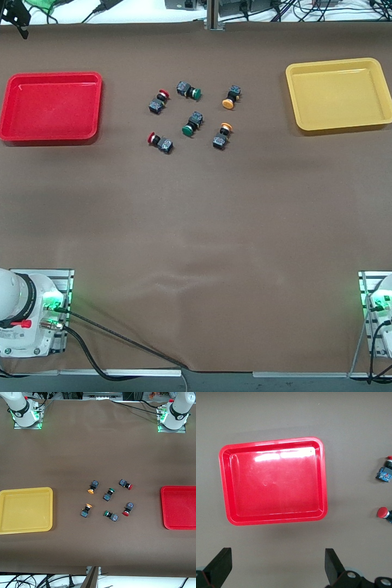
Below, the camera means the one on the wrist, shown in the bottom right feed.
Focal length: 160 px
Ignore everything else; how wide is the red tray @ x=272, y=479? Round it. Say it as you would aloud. thirty-three centimetres
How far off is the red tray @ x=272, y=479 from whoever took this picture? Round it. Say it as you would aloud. fifty-three centimetres
